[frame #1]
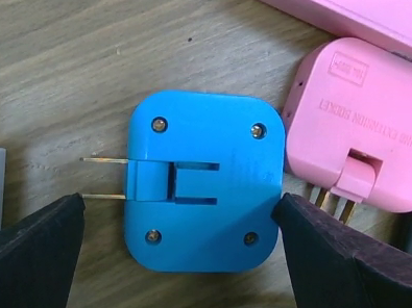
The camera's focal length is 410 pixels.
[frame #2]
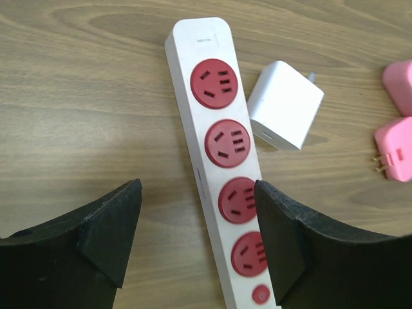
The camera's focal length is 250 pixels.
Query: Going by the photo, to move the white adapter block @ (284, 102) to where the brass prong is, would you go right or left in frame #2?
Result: Right.
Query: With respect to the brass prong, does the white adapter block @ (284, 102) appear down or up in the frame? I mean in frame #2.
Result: Up.
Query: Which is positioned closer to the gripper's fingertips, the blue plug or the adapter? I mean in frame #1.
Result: The blue plug.
